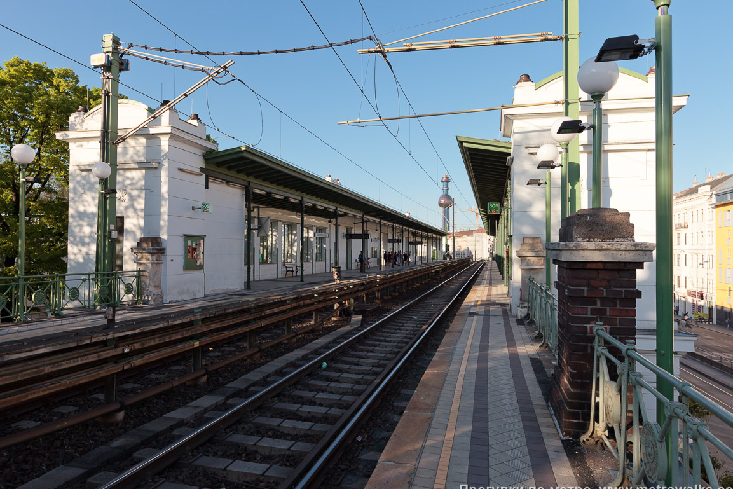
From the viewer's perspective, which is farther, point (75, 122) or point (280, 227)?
point (280, 227)

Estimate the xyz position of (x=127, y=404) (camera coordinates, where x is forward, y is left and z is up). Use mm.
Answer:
(4739, 2678, -1797)

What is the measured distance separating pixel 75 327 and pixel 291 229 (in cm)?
1928

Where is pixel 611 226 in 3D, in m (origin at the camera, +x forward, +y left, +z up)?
(3.81, -2.24, 0.16)

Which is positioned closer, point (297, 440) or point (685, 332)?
point (297, 440)

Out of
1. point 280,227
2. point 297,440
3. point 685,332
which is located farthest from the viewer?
point 280,227

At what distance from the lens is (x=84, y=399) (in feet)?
18.9

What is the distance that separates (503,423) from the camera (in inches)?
181

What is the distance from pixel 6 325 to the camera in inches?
414

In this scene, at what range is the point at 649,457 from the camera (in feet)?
8.80

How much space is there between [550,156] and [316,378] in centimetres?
728

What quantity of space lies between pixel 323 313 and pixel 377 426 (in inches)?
354

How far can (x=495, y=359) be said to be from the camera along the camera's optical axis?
25.2ft

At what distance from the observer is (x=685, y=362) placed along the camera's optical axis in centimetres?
3682

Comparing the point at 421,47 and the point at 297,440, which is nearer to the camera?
the point at 297,440

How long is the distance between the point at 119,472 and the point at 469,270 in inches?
1962

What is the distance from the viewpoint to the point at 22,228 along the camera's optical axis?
1128 cm

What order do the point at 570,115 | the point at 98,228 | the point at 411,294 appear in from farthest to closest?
1. the point at 411,294
2. the point at 98,228
3. the point at 570,115

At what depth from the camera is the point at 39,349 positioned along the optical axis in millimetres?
5225

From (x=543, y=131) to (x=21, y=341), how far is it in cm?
1587

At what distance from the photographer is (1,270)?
63.7 ft

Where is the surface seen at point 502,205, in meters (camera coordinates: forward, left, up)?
(36.22, -11.77, 3.34)

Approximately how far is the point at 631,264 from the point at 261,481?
12.6 ft
